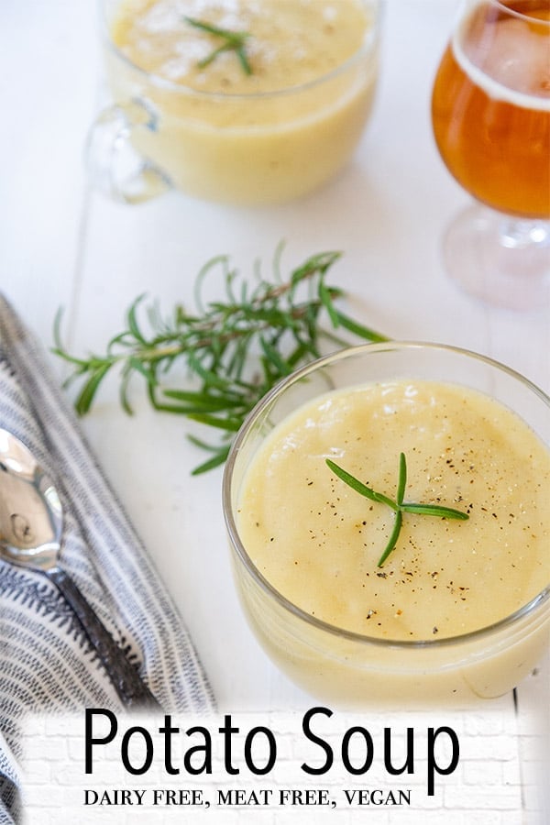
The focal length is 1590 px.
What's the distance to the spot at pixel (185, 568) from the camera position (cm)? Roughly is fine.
54cm.

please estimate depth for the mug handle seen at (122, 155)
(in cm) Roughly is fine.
62cm.

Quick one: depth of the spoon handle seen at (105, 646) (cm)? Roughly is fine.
51cm.

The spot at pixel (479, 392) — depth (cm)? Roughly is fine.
50cm.

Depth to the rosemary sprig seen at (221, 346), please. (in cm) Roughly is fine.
57cm.

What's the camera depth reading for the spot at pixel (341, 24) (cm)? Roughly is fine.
63cm.

